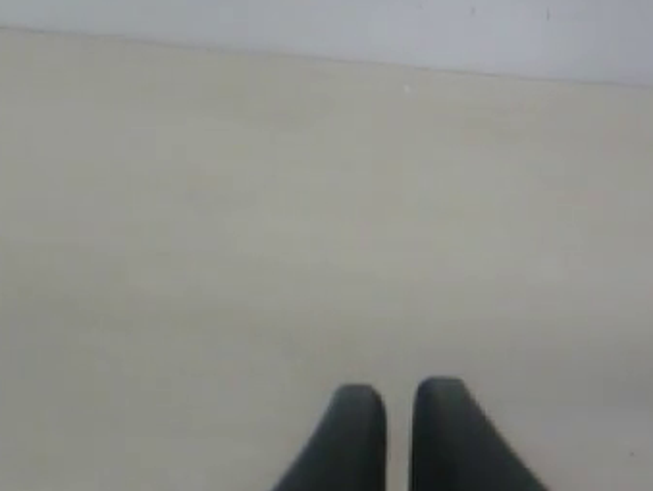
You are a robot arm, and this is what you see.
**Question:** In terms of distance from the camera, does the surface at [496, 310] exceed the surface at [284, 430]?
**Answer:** yep

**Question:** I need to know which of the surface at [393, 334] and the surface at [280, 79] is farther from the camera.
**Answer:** Looks like the surface at [280, 79].

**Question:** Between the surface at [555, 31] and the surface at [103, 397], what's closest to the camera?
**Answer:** The surface at [103, 397] is closer to the camera.

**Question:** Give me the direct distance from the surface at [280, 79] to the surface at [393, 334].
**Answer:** ~0.283 m

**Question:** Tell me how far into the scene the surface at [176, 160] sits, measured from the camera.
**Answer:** Its depth is about 0.548 m.

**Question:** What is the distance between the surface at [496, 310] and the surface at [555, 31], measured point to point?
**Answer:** About 0.298 m, straight-line.

